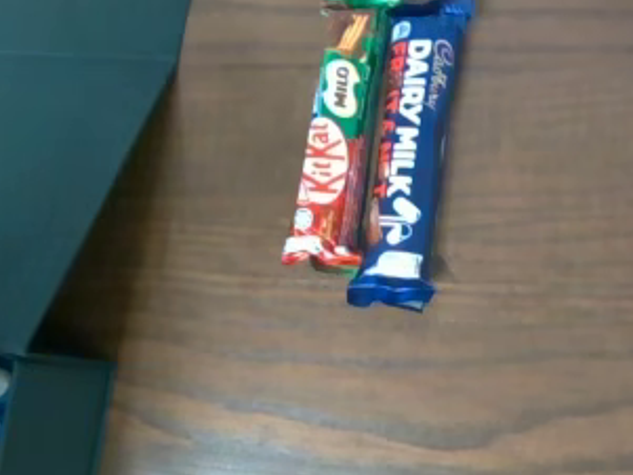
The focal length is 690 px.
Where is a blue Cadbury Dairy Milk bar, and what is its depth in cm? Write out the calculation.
Location: (390, 282)
Endpoints: (389, 304), (432, 0)
Size in pixels = √((432 − 389)² + (304 − 0)²) = 307 px
Real size ≈ 14.1 cm
Distance from the camera = focal length × real size ÷ size in pixels = 690 × 14.1 ÷ 307 = 31.7 cm
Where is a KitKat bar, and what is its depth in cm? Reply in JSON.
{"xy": [324, 242], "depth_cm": 31.3}
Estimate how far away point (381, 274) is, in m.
0.30
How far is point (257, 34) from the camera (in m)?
0.35
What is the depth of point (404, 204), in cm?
30.0
